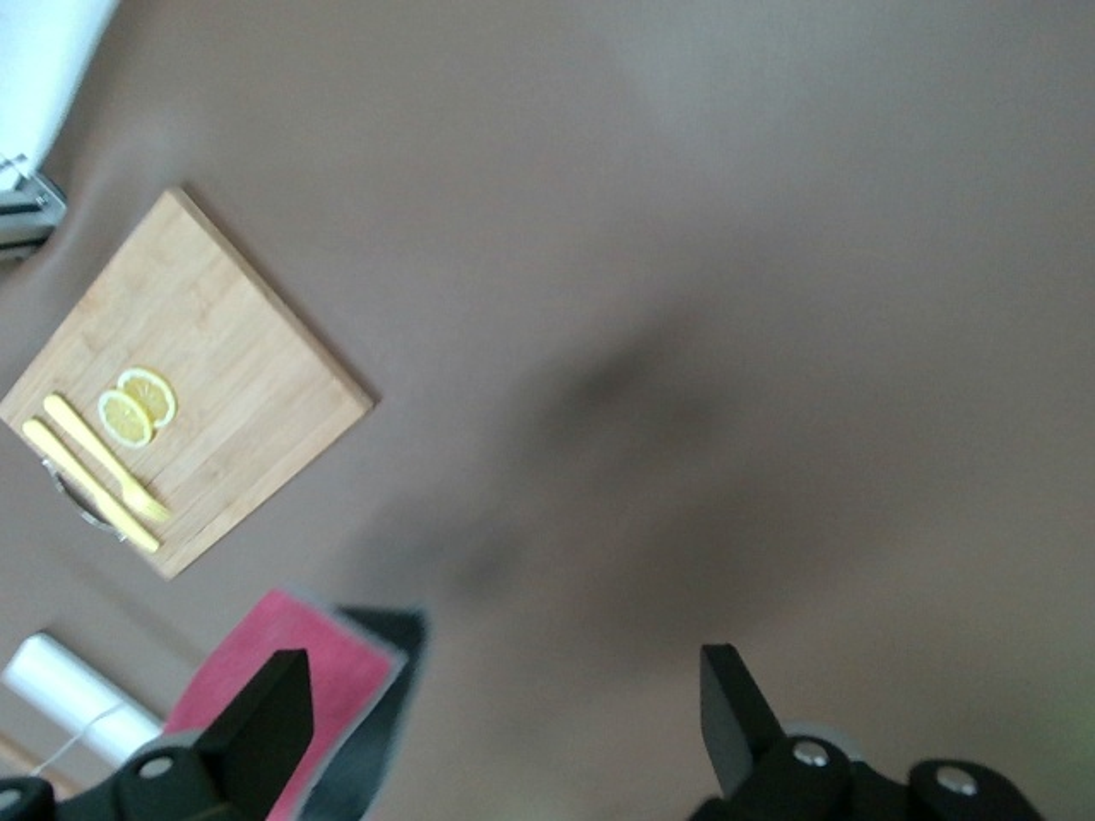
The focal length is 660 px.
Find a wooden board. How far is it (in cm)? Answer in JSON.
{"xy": [177, 307], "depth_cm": 56.3}
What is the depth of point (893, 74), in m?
0.413
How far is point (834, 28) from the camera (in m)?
0.411
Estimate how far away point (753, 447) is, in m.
0.521
